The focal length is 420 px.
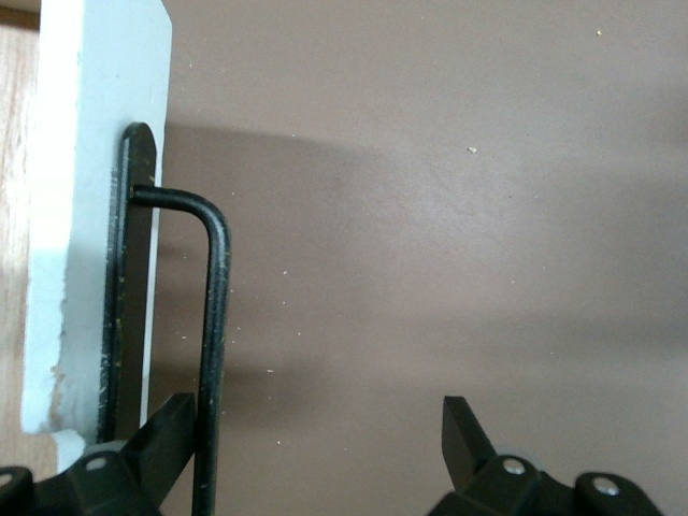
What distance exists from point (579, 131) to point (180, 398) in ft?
1.07

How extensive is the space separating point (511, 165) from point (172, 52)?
0.25 meters

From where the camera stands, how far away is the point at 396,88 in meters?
0.30

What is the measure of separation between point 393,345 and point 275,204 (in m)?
0.13

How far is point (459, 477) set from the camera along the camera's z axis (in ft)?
0.42

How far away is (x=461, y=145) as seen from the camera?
30.4 centimetres

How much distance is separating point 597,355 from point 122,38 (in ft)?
1.19

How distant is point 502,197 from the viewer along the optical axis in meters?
0.31

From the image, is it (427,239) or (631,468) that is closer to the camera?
(427,239)

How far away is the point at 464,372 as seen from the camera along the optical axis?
12.34 inches

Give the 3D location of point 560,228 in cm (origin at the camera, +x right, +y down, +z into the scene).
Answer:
(16.3, -2.6, 31.7)

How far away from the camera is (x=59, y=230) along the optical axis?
4.59 inches

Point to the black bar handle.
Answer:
(215,355)

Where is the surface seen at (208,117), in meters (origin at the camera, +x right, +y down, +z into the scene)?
(-0.094, -0.098, 0.281)

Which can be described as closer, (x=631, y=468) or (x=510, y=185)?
(x=510, y=185)

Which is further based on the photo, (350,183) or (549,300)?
(549,300)

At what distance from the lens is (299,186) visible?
0.29 meters

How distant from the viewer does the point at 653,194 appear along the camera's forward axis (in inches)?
12.78
